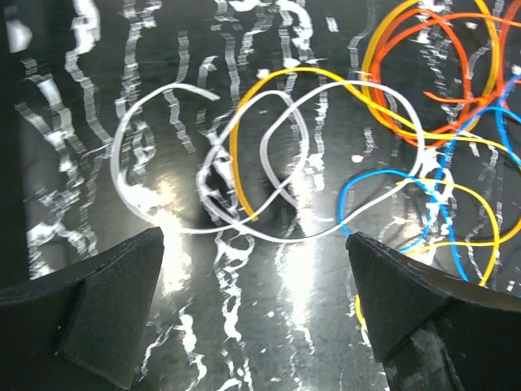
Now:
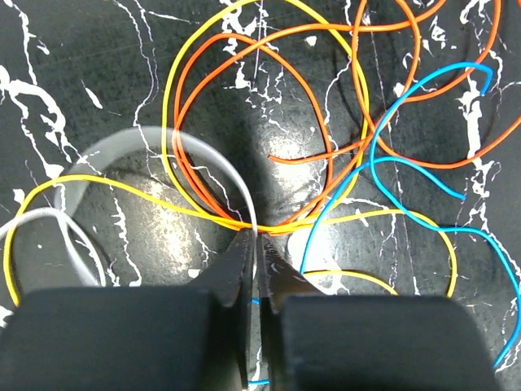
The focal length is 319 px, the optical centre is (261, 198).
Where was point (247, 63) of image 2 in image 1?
[432, 30]
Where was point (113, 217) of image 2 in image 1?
[316, 105]
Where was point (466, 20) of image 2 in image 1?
out of view
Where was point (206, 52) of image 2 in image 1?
[409, 17]
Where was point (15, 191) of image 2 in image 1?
[261, 70]
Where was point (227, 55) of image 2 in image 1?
[419, 21]
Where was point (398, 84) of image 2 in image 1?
[519, 66]
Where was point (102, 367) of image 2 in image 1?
on the gripper
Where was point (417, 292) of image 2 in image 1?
[499, 216]
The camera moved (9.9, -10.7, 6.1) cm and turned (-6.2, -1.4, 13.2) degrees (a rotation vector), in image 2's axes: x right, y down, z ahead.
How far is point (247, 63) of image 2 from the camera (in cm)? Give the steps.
Same point in image 1: (432, 30)
Lens distortion: small
Corrected for the turn = (432, 30) rotated by (6.2, 1.4, -13.2) degrees = (404, -59)
Shift in x = 404 - 247 = 157 px
Pixels from centre = 404 - 261 = 143 px
Depth = (focal length × move right - pixels from centre × move ahead) / shift = (319 × 9.9 - 143 × 6.1) / 157 = (3158.1 - 872.3) / 157 = 2285.8 / 157 = 14.6 cm
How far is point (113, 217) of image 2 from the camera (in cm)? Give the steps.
Same point in image 1: (316, 105)
Lens distortion: small
Corrected for the turn = (316, 105) rotated by (6.2, 1.4, -13.2) degrees = (299, 54)
Shift in x = 299 - 113 = 186 px
Pixels from centre = 299 - 261 = 38 px
Depth = (focal length × move right - pixels from centre × move ahead) / shift = (319 × 9.9 - 38 × 6.1) / 186 = (3158.1 - 231.8) / 186 = 2926.3 / 186 = 15.7 cm
